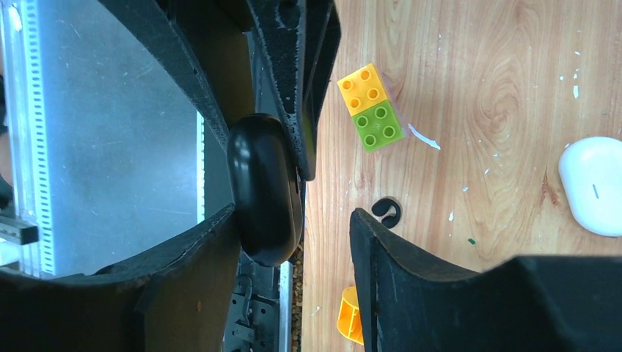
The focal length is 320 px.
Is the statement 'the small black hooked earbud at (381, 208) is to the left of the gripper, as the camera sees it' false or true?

False

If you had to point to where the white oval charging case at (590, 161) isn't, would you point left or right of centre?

Left

